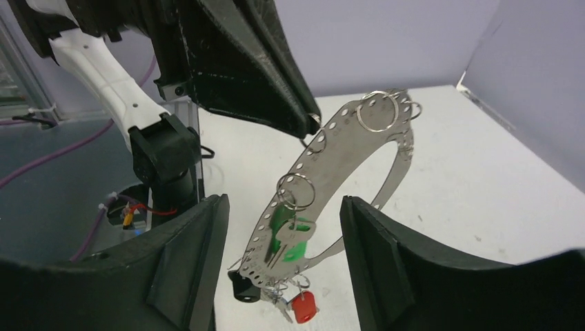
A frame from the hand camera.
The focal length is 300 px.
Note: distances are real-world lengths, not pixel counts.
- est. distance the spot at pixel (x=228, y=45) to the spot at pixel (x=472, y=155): 25.0 inches
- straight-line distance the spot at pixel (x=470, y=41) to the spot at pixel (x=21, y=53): 39.3 inches
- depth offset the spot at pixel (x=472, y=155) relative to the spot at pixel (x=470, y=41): -5.7 inches
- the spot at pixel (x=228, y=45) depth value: 6.3 inches
